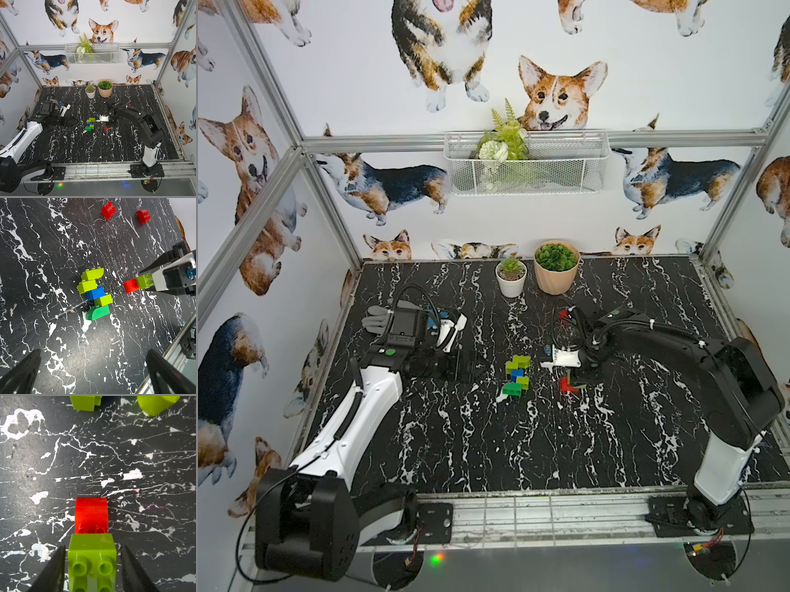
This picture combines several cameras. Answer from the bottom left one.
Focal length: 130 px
(1) Up-down offset from the TCP line to the red brick at column 91, row 515, per the wrist camera?
Solution: up by 1.3cm
(2) Along the line the hand is pointing, how far ahead of the fingertips does the red brick at column 91, row 515 lie?
Solution: 2.5cm
